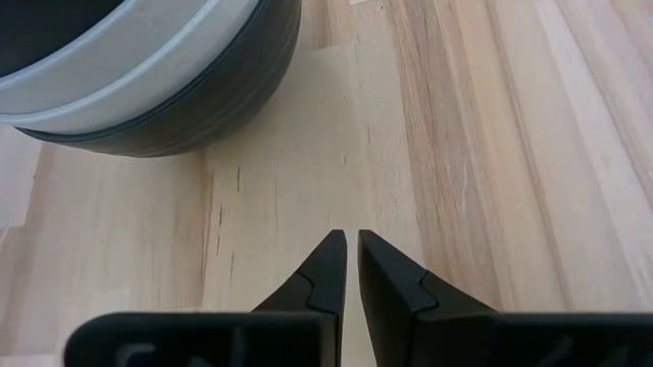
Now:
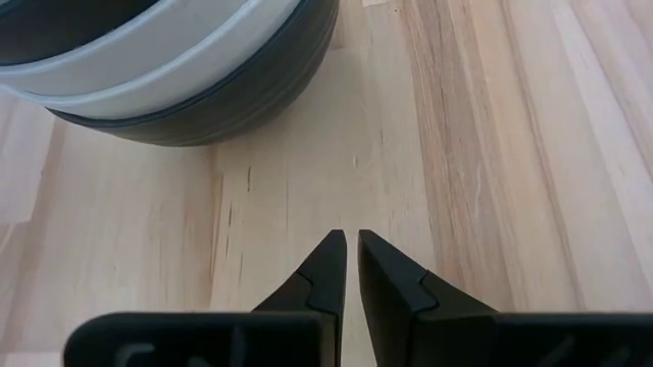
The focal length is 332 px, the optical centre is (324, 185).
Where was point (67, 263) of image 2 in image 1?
[61, 266]
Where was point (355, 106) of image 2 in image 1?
[343, 104]
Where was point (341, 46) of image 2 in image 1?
[329, 44]
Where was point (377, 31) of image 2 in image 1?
[363, 28]
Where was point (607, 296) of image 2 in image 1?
[592, 286]
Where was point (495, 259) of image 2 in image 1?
[482, 253]
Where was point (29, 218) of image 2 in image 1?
[22, 223]
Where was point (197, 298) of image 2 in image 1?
[189, 298]
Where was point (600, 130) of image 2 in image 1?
[584, 123]
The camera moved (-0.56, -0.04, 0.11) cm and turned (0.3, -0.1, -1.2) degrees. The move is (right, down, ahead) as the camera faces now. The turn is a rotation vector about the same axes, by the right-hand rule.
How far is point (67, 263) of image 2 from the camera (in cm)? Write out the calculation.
Same point in image 1: (61, 266)
Lens distortion: small
Corrected for the turn = (61, 266) rotated by (-0.3, 0.1, 1.2) degrees = (60, 262)
Disparity in x = 60 − 67 = -7 px, too small to triangulate
Depth by eye ≈ 20.1 cm
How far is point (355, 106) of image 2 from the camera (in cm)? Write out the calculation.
Same point in image 1: (343, 104)
Lens distortion: small
Corrected for the turn = (343, 104) rotated by (-0.3, 0.1, 1.2) degrees = (345, 106)
Disparity in x = 345 − 355 = -10 px
Pixels from centre = 345 − 324 = 21 px
Depth = (focal length × move right − pixels from centre × move ahead) ÷ disparity = (332 × (-0.56) − 21 × 0.11) ÷ (-10) = (-185.92 − 2.31) ÷ (-10) = -188.23 ÷ (-10) = 18.8 cm
